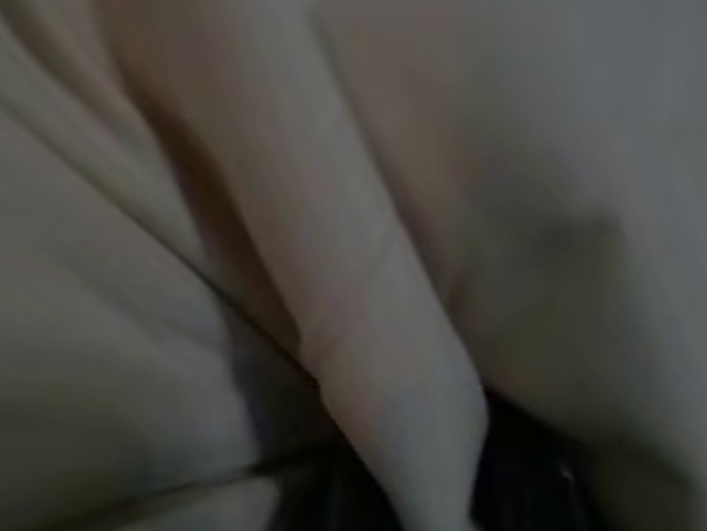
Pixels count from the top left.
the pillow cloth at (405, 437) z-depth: 7 cm.
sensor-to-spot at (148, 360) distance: 8 cm.
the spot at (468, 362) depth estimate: 8 cm.
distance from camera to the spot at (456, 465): 7 cm.
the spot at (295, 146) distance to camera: 7 cm.
